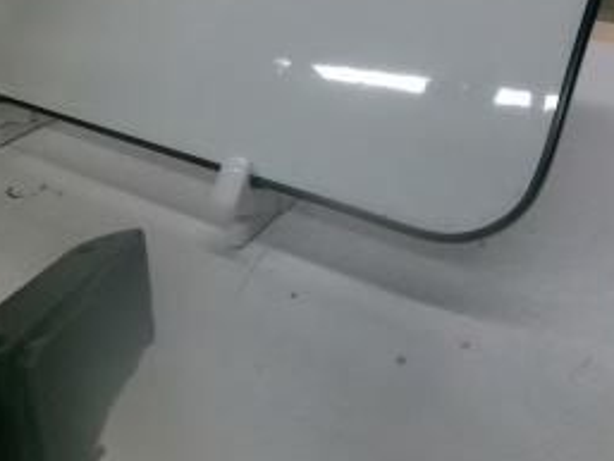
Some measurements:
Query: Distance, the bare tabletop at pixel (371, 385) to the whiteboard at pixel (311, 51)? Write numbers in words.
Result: Twelve centimetres
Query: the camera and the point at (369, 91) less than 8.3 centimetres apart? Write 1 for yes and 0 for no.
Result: 0
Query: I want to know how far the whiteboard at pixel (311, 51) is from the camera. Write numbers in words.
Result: Nineteen centimetres
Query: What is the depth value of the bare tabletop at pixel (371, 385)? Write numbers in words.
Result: Sixteen centimetres
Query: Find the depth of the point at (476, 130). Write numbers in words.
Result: Sixteen centimetres
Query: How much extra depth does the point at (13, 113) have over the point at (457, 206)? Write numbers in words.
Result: Twelve centimetres
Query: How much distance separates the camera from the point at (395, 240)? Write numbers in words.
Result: Twenty-one centimetres
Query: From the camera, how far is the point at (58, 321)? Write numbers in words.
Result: Seven centimetres
